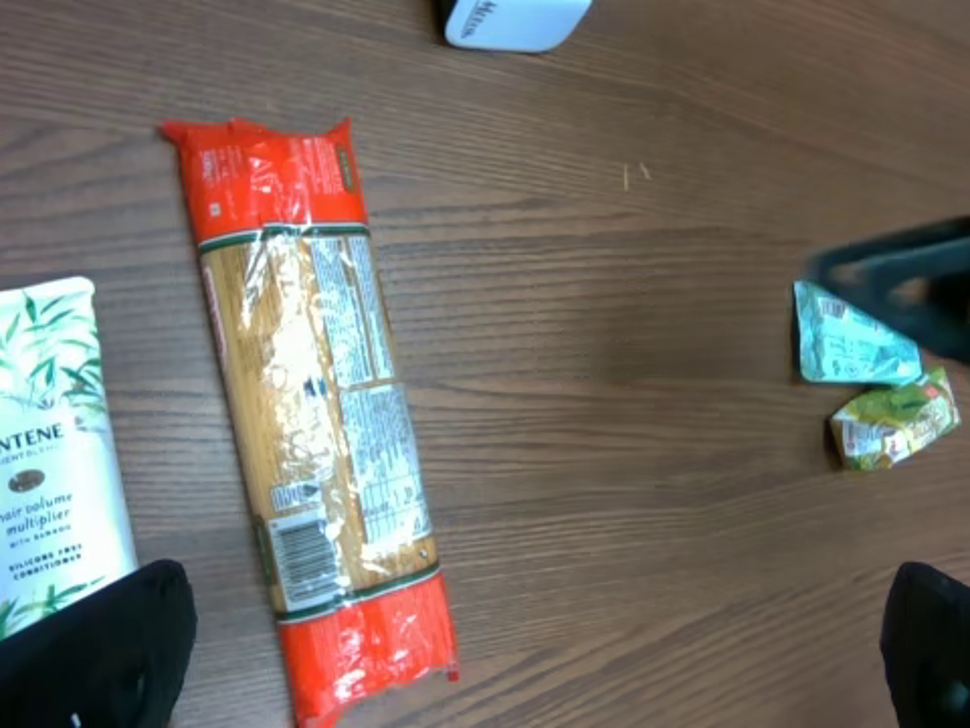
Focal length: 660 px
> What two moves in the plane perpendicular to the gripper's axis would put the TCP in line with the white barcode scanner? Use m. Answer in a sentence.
Move 0.006 m left and 0.081 m up to align with the white barcode scanner.
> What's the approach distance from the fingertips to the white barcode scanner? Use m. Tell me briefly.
0.385 m in the pointing direction.
